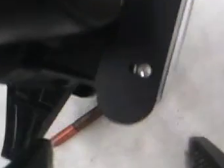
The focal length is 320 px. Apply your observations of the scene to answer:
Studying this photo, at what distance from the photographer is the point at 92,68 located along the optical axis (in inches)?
4.84

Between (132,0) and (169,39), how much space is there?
0.02 m

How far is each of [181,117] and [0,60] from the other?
16.1 cm

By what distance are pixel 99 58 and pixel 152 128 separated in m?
0.16

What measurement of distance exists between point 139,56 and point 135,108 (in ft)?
0.06

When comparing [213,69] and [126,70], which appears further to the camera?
[213,69]

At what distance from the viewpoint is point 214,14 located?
256 millimetres

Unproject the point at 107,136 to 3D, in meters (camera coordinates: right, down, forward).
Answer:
(-0.004, 0.044, 0.275)

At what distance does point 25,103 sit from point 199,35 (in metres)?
0.15

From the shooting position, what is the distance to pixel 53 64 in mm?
155

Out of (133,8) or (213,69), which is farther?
(213,69)

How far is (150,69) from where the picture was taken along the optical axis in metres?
0.12

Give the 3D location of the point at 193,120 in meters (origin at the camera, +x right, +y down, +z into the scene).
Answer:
(0.065, 0.029, 0.258)

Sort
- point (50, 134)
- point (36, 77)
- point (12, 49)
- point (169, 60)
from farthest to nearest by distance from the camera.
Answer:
point (50, 134)
point (36, 77)
point (12, 49)
point (169, 60)

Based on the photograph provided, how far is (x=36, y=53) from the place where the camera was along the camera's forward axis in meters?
0.15

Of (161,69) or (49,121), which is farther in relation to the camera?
(49,121)

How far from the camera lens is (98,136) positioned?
0.28 m

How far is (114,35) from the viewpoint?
11.9 centimetres

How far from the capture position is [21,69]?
14.8 cm

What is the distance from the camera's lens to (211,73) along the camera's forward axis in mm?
255

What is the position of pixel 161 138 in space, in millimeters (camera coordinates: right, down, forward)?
(41, 45, 264)

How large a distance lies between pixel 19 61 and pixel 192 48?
15.7 centimetres

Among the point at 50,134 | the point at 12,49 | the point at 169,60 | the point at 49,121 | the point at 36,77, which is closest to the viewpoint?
the point at 169,60
